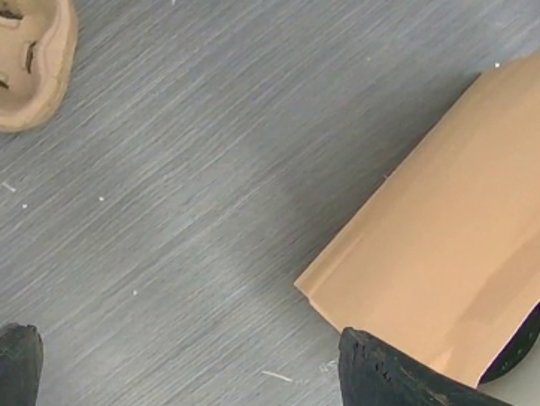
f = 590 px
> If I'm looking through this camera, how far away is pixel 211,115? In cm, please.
43.0 cm
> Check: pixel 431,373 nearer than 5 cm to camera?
no
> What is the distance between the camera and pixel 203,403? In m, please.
0.431 m
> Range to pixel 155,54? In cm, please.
42.4 cm
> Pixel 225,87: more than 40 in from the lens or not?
no
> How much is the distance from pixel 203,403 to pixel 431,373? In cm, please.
35.2 cm
